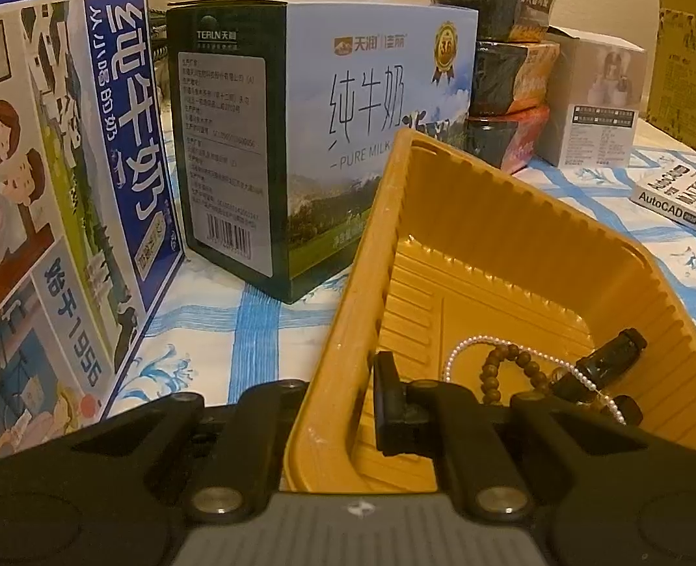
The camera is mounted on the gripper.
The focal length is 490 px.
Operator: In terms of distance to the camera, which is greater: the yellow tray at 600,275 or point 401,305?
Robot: the yellow tray at 600,275
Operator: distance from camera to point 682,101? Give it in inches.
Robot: 30.1 inches
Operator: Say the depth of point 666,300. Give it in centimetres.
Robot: 25.1 centimetres
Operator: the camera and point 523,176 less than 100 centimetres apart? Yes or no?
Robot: yes
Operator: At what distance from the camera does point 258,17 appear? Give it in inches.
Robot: 9.4 inches
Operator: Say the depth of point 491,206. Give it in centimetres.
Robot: 30.9 centimetres
